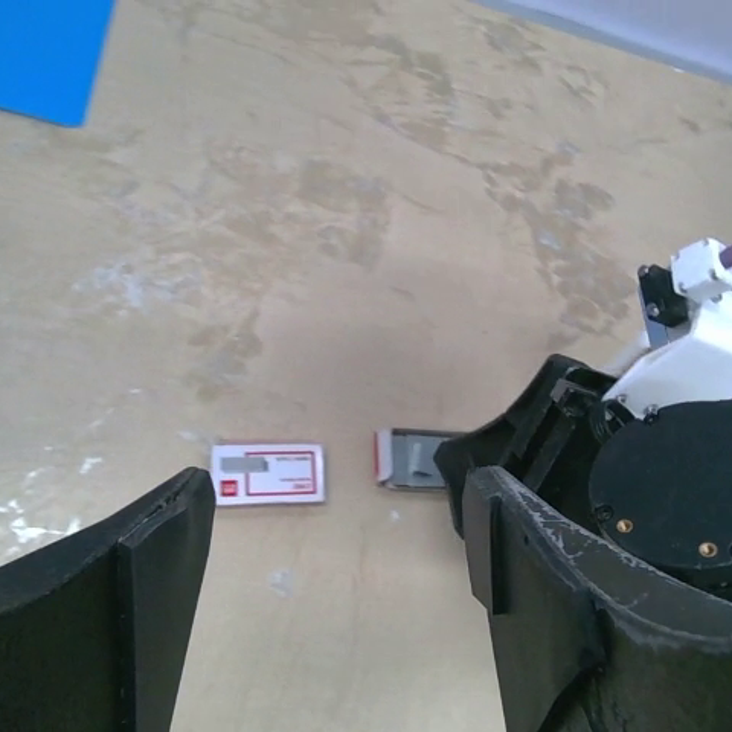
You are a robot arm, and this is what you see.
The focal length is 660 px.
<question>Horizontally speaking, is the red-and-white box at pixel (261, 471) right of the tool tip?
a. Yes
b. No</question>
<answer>b. No</answer>
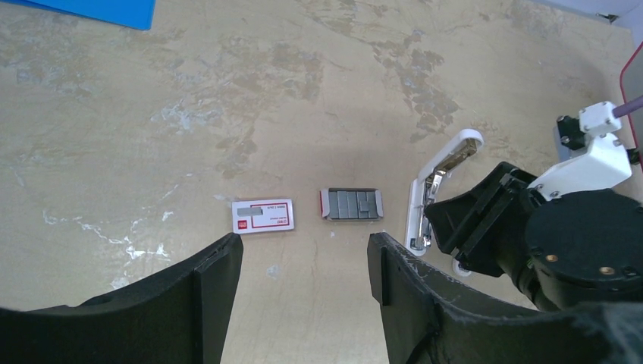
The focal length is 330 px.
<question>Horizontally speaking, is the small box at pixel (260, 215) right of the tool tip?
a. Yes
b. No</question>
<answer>b. No</answer>
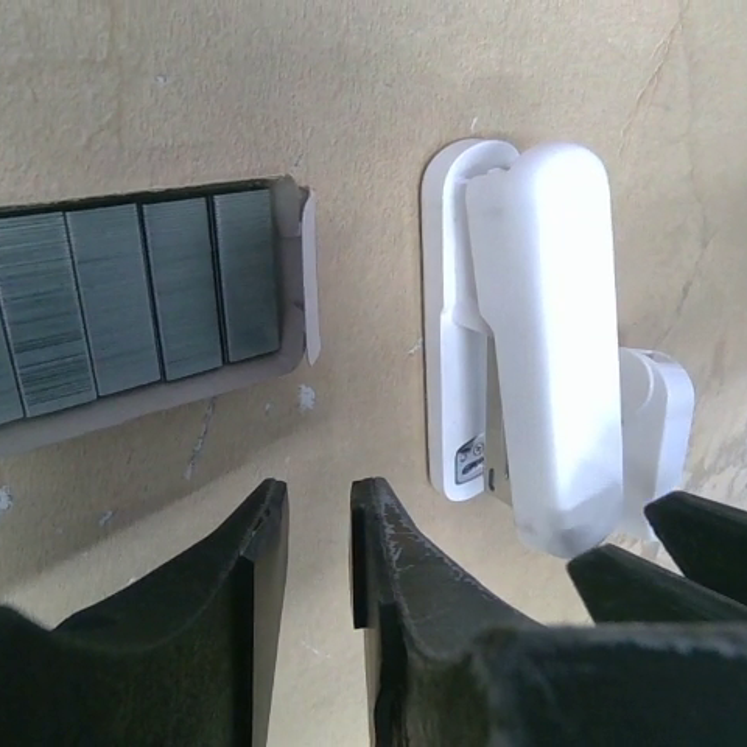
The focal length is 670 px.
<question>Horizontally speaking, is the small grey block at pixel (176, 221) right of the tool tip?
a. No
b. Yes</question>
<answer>a. No</answer>
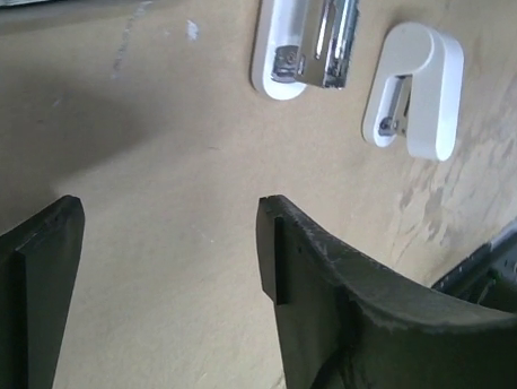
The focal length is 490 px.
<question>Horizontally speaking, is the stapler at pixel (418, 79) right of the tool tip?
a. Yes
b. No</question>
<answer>a. Yes</answer>
